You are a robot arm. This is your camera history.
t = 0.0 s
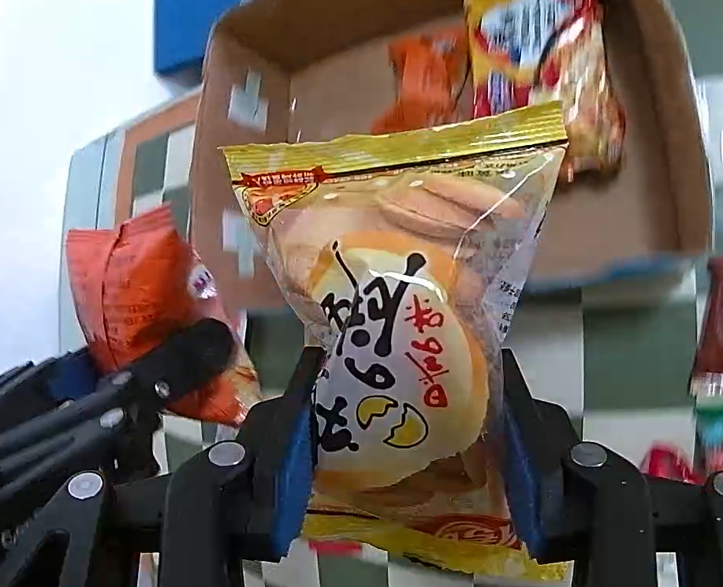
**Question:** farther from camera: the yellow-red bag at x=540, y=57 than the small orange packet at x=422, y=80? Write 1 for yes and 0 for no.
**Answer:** 0

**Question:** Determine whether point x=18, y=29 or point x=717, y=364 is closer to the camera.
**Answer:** Point x=717, y=364

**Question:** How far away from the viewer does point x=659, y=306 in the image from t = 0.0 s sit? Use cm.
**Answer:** 29.0 centimetres

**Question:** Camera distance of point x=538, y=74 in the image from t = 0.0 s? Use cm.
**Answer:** 28.6 centimetres

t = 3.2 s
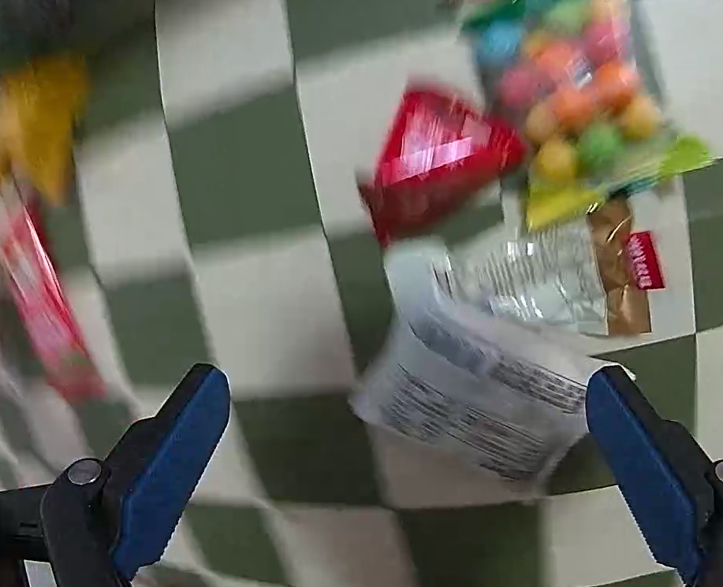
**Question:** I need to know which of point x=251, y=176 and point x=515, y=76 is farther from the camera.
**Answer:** Point x=251, y=176

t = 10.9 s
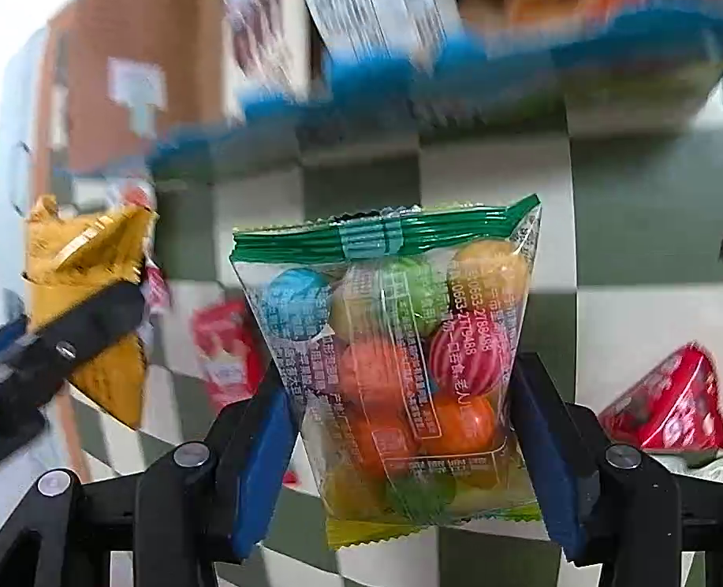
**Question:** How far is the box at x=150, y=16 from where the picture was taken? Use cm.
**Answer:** 29.5 centimetres

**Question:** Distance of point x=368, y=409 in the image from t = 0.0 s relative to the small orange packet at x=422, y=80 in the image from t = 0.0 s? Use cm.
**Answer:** 31.0 centimetres

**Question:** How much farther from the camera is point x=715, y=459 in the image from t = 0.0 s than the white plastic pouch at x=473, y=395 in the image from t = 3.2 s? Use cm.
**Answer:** 4.6 centimetres

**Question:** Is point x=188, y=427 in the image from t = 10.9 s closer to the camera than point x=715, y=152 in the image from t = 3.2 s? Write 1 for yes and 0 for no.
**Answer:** 0

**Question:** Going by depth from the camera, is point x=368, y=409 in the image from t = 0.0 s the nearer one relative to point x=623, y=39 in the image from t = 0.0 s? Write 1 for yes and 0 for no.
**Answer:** 1

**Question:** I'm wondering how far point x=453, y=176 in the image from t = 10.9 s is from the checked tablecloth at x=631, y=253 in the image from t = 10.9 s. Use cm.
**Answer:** 10.3 centimetres

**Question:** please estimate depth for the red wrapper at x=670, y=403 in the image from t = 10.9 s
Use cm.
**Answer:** 19.4 centimetres

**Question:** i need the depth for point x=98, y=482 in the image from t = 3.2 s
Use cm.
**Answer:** 7.5 centimetres

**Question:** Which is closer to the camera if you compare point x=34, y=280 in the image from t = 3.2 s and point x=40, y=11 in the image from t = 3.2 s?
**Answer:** Point x=40, y=11 in the image from t = 3.2 s

